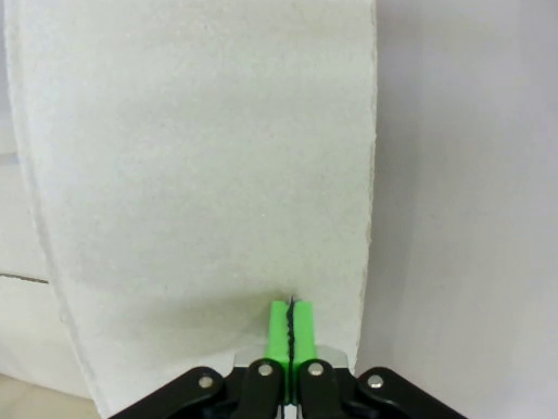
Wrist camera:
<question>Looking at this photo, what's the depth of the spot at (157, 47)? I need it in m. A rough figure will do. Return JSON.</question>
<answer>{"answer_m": 0.10}</answer>
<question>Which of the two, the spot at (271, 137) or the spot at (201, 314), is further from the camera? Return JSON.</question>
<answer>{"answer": "spot at (201, 314)"}</answer>
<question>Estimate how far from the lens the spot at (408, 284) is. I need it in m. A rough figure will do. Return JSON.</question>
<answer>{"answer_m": 0.22}</answer>
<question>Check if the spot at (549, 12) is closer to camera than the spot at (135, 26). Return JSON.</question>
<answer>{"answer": false}</answer>
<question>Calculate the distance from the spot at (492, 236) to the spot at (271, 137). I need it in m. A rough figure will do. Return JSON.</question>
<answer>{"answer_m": 0.16}</answer>
